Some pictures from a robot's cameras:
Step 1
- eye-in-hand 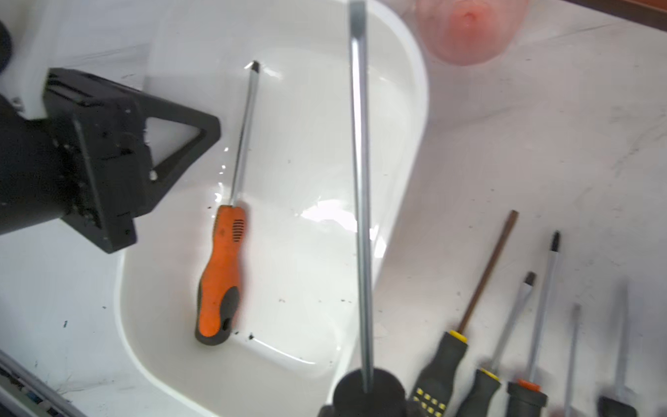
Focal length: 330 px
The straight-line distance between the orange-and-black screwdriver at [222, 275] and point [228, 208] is 5 cm.
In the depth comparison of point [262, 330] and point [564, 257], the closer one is point [564, 257].
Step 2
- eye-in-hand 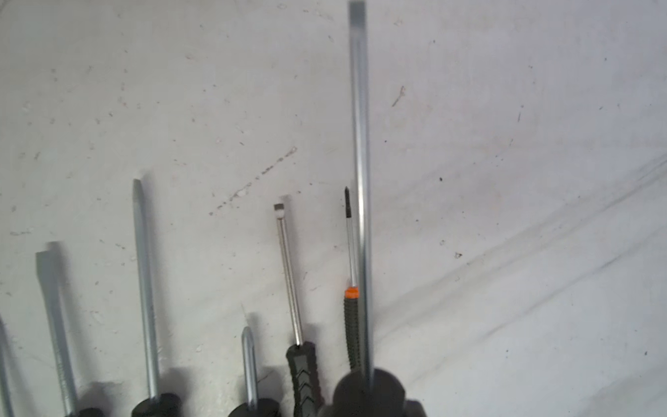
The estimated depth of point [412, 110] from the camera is 18 cm.
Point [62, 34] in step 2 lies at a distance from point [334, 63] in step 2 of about 13 cm.
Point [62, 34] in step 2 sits 17 cm from the camera.
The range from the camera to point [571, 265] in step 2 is 19 cm.
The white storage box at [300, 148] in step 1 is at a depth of 26 cm.
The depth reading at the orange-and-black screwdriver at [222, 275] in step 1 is 26 cm.
